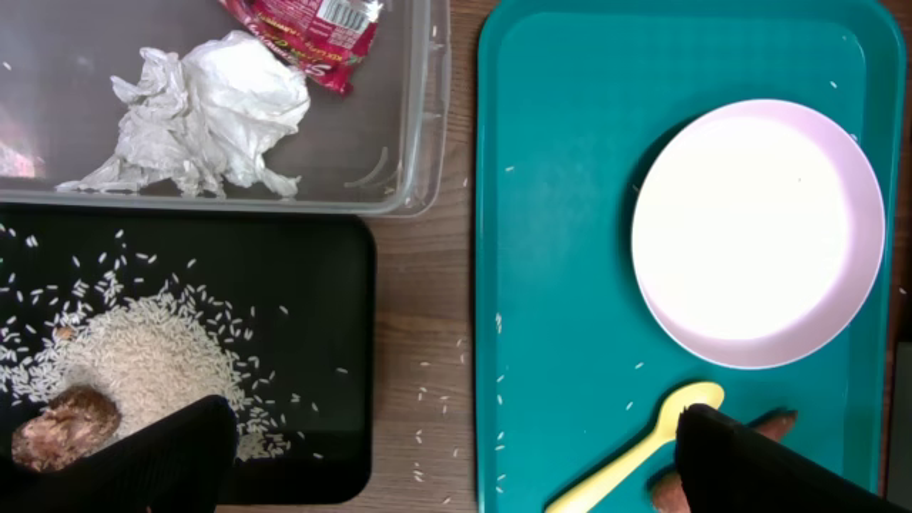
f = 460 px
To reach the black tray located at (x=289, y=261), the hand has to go left.
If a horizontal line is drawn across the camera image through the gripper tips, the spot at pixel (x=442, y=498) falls below it.
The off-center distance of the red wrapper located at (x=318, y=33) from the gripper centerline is 8.7 centimeters to the left.
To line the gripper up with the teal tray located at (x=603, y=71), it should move 10.2 centimeters to the right and 4.7 centimeters up.
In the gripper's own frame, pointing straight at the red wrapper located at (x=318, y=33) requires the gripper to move up.
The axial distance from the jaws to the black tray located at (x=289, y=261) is 21.3 centimeters.
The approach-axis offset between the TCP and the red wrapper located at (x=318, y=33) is 25.2 centimeters.
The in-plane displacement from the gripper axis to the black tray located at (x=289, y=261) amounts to 11.5 centimeters to the left and 7.0 centimeters down.
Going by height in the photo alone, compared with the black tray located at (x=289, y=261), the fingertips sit lower.
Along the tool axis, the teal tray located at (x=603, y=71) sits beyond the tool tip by 27.6 centimeters.
